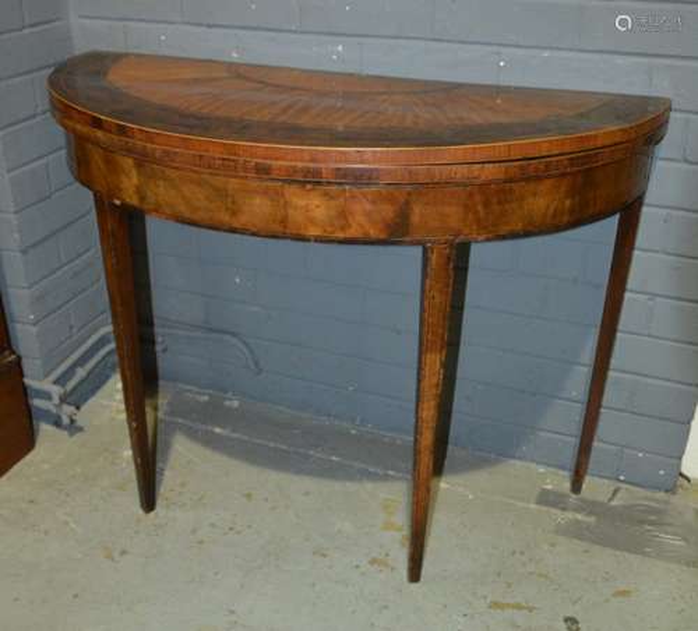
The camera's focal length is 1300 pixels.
Question: The table apron at (362,203) to the semicircular table top at (338,110), how far? In m, please. Digits only.
Answer: 0.24

Question: If I'm looking through this camera, how far away is the semicircular table top at (338,110)? In m, please. Digits only.
Answer: 2.10

Question: I'm curious how long the table apron is. In m, please. Digits only.
Answer: 0.84

Question: wondering how long the semicircular table top at (338,110) is
In m, please. Digits only.
Answer: 0.98

